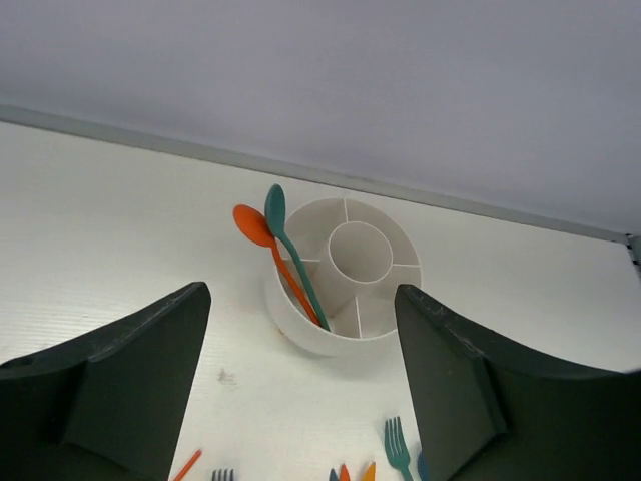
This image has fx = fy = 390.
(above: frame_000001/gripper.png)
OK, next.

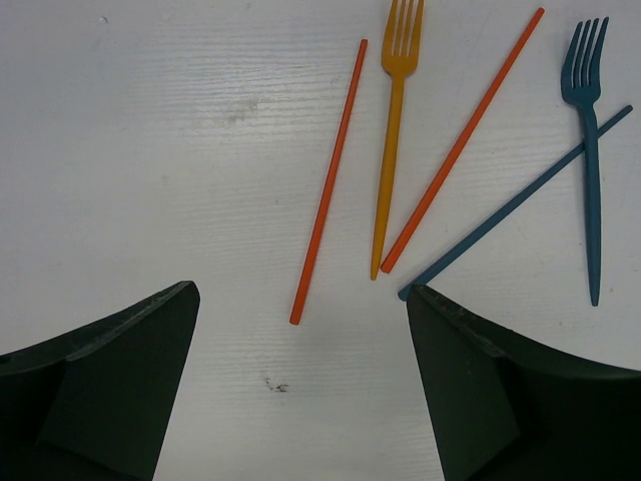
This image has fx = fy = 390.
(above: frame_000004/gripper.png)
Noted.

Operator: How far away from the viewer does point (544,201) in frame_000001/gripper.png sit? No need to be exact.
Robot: around 603 mm
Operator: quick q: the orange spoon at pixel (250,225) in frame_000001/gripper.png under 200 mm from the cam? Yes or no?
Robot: no
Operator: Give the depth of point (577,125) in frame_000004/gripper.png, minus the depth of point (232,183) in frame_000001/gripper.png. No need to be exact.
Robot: -245 mm
